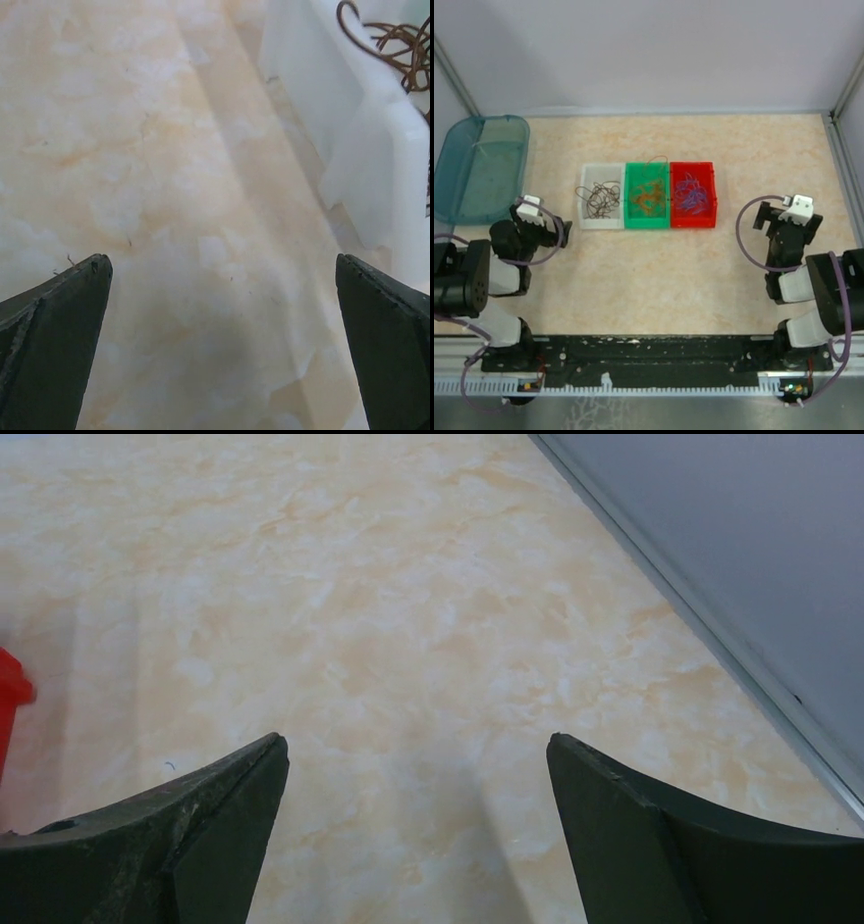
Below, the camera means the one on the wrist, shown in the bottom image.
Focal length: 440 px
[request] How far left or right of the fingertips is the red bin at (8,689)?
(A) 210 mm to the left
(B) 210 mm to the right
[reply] A
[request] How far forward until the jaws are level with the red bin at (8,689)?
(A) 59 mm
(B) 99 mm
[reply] A
